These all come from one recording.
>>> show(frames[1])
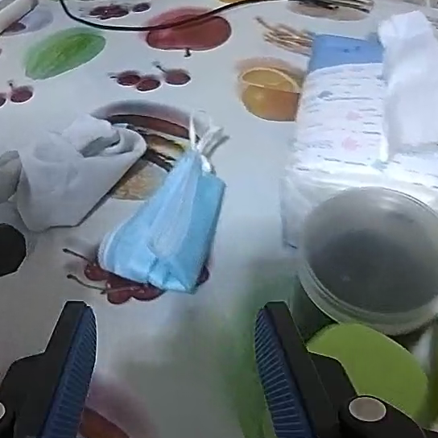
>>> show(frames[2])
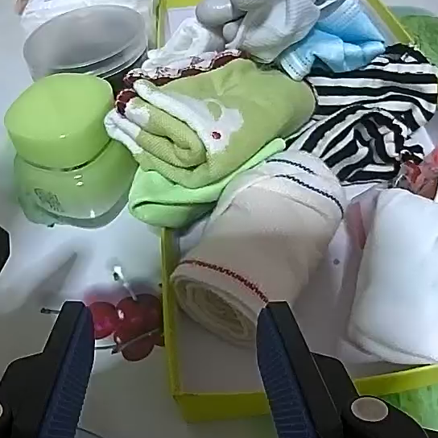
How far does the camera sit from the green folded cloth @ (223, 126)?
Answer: 0.181 m
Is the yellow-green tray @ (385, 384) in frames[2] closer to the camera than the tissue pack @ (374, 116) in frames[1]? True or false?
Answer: true
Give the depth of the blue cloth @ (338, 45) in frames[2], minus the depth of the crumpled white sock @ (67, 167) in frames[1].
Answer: -0.043 m
